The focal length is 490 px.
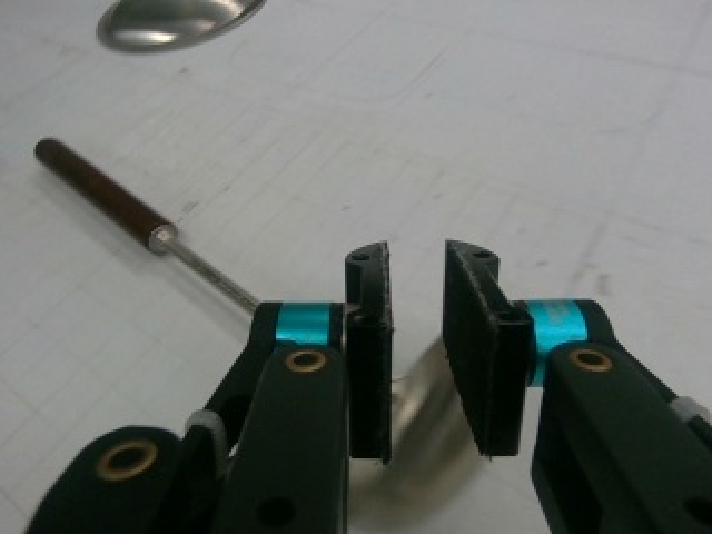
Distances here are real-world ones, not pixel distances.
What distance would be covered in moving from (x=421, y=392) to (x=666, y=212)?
0.452 feet

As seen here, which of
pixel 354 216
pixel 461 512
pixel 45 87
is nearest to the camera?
pixel 461 512

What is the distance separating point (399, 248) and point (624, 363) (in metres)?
0.153

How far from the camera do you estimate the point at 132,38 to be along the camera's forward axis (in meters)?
0.383

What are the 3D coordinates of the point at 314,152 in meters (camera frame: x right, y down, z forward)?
(-0.022, -0.063, 0.267)

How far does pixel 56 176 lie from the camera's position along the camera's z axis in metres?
0.289

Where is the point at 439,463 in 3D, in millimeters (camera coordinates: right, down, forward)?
(27, 64, 156)

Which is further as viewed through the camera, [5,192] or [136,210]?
[5,192]

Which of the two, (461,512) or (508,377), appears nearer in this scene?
(508,377)

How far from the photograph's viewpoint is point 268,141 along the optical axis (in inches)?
10.98

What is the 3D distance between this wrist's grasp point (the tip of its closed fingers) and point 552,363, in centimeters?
4.8

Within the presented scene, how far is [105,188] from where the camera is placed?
25.5 centimetres

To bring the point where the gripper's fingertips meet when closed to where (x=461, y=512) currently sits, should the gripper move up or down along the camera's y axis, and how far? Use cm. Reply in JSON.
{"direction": "down", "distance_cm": 7.0}

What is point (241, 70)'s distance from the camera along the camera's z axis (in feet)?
1.098

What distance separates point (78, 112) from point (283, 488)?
360mm

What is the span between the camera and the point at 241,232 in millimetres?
236

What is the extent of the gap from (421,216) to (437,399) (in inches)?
3.70

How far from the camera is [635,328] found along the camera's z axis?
0.176m

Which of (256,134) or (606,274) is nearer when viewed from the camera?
(606,274)

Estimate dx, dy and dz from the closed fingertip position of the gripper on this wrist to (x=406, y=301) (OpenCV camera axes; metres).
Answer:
(0.009, 0.008, 0.086)

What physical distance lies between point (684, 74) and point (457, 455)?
249 mm

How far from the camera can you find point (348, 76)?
0.310 metres

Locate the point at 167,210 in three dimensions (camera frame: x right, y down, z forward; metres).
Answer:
(-0.098, -0.030, 0.255)

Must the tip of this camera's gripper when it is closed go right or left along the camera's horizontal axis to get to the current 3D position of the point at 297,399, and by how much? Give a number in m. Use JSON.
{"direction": "left", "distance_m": 0.019}

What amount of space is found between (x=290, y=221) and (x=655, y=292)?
160mm

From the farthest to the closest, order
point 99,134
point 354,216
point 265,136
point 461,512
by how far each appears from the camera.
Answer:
point 99,134 → point 265,136 → point 354,216 → point 461,512

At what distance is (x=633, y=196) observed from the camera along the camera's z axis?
215mm
